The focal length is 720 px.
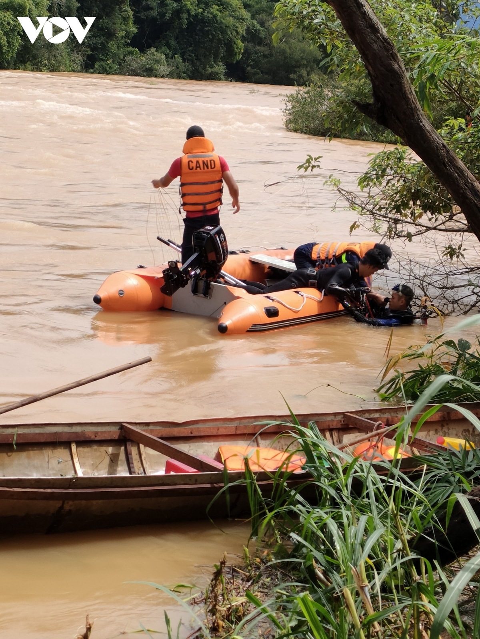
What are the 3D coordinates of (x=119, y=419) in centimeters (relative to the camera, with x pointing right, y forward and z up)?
(-88, 527, -73)

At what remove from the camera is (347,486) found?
10.7 ft

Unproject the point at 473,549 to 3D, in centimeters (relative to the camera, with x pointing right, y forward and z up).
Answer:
(109, 336, -107)

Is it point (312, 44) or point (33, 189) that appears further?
point (33, 189)

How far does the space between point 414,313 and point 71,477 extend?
236 inches

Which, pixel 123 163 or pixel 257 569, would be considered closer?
pixel 257 569

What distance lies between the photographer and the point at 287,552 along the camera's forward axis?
3.33m

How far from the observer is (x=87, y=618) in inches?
102

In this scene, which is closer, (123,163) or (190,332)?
(190,332)

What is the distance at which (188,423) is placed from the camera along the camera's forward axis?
417cm

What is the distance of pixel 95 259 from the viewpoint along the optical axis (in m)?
10.5

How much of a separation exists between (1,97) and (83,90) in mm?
5439

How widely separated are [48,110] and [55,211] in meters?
11.0

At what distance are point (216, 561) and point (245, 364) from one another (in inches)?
134

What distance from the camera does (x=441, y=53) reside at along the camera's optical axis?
13.4 feet

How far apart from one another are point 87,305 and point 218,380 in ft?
8.69

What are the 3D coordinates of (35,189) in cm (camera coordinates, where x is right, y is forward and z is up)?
(-425, 1497, 269)

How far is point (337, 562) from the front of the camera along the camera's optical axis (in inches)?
109

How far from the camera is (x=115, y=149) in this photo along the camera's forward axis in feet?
64.7

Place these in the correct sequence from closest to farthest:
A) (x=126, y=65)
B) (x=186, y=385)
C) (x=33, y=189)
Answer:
(x=186, y=385) < (x=33, y=189) < (x=126, y=65)

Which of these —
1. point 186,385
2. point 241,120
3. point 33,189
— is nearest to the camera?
point 186,385

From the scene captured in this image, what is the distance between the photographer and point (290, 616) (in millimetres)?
2645

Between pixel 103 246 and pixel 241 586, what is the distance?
8.78 m
